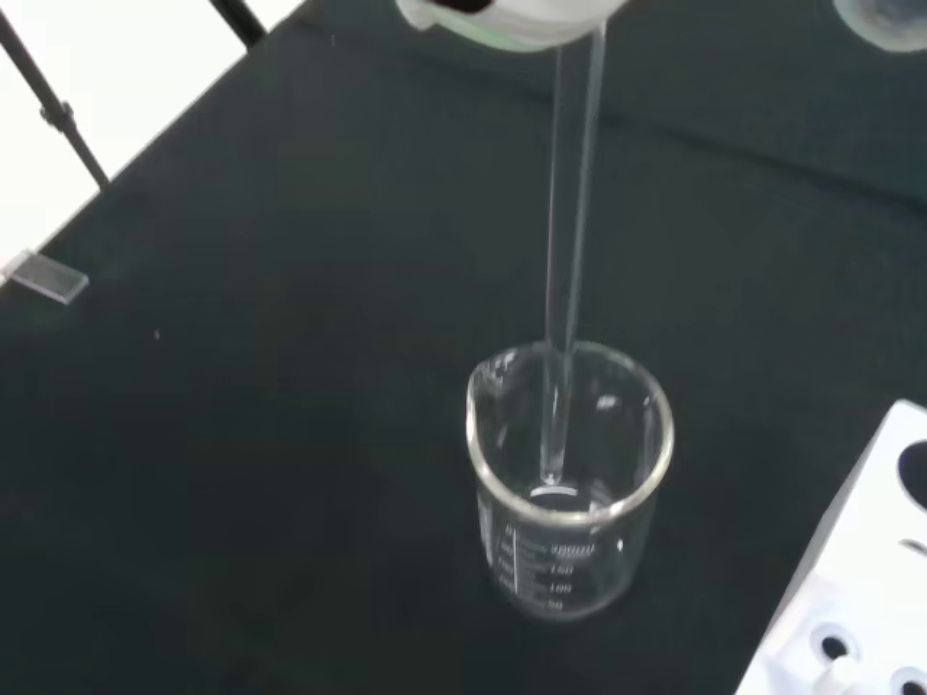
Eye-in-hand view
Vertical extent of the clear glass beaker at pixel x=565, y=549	10 cm
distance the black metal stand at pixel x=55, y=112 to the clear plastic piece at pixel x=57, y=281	63 cm
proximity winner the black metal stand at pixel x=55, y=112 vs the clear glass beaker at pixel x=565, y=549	the clear glass beaker
